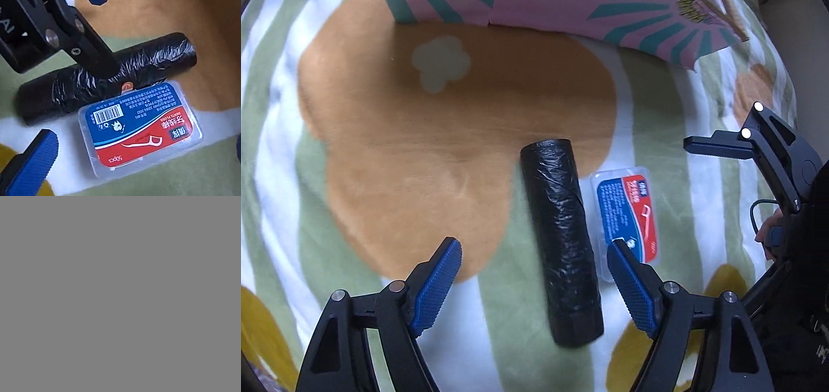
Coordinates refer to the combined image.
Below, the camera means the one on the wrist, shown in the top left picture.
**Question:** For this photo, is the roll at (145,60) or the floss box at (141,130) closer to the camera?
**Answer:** The floss box.

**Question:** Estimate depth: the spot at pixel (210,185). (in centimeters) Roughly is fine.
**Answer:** 14 cm.

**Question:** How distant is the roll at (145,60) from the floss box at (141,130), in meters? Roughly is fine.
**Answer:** 0.06 m.

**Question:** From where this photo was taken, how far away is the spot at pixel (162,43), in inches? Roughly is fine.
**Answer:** 7 in.

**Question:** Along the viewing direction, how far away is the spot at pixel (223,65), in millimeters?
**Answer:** 167 mm.

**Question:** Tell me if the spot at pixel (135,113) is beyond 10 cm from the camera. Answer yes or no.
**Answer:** Yes.

